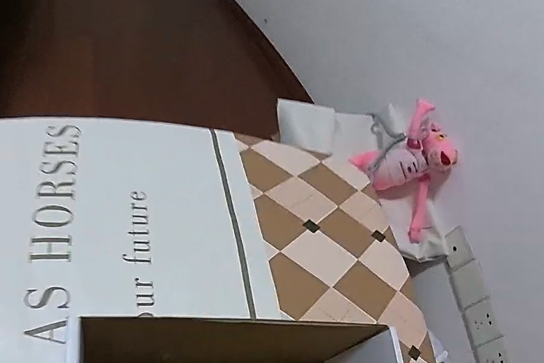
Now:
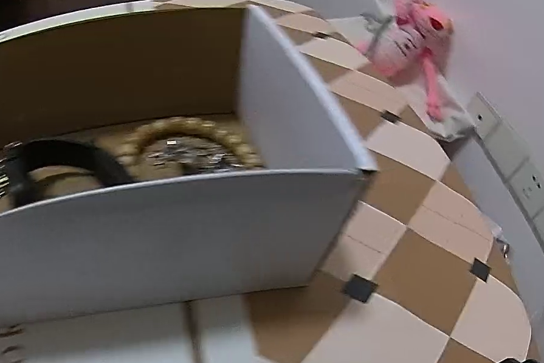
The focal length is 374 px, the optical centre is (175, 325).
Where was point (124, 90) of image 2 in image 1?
[261, 352]
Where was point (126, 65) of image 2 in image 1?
[278, 343]
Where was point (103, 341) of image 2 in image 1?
out of view
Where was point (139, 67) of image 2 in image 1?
[285, 344]
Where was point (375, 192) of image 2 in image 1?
out of view
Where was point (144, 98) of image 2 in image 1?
[271, 357]
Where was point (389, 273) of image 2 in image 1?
out of view
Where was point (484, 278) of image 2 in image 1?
out of view
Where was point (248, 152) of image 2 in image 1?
out of view
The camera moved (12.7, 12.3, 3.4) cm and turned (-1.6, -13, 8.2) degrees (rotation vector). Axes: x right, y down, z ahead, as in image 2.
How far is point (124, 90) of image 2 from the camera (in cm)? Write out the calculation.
In image 1: (261, 352)
Lens distortion: too large to triangulate
Estimated depth ~ 16.7 cm
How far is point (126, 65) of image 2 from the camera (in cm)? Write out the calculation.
In image 1: (278, 343)
Lens distortion: too large to triangulate
Estimated depth ~ 15.3 cm
